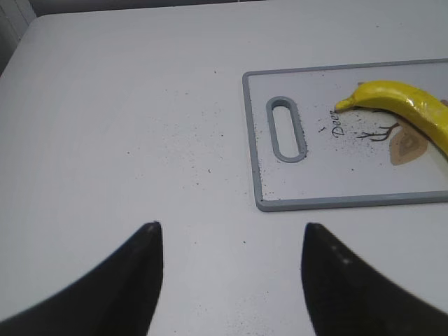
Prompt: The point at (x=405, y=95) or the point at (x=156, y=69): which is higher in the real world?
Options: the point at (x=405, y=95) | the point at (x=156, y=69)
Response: the point at (x=405, y=95)

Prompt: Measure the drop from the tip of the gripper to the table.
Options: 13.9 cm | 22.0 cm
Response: 22.0 cm

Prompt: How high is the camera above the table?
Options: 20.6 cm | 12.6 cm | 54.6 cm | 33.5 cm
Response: 33.5 cm

